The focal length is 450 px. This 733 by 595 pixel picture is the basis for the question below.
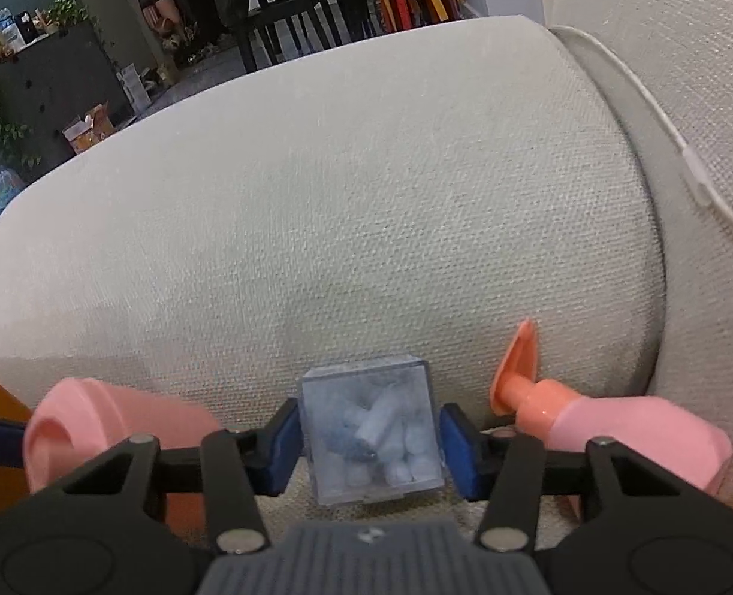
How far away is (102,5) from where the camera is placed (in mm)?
2958

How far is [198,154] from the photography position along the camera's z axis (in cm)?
24.9

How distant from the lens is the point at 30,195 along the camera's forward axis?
1.153 feet

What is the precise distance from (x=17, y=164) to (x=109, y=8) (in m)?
2.17

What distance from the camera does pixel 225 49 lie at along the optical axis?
390.2 centimetres

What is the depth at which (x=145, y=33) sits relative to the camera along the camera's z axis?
3.63m

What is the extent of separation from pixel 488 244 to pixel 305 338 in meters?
0.09

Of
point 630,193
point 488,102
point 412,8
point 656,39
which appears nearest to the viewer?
point 656,39

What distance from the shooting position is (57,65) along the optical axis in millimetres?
2238

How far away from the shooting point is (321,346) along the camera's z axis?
0.611ft

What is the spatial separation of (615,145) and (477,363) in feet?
0.39

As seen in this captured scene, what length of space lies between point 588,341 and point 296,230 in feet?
0.45

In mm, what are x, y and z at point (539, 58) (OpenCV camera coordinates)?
(97, -137, 214)

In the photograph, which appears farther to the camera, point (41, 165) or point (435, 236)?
point (41, 165)

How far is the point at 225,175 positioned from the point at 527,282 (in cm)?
16.5

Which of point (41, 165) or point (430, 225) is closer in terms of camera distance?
point (430, 225)

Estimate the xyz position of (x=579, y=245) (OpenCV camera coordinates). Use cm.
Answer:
(8.7, -2.2, 16.8)

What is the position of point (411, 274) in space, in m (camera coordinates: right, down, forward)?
(0.018, -0.010, 0.182)

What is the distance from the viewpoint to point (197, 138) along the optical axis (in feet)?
0.85

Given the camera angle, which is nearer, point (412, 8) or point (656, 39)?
point (656, 39)

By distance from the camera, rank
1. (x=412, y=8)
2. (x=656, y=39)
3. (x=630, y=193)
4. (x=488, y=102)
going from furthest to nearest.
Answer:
(x=412, y=8), (x=488, y=102), (x=630, y=193), (x=656, y=39)

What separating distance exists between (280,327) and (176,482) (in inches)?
4.46

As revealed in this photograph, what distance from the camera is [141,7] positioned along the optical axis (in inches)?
142.52
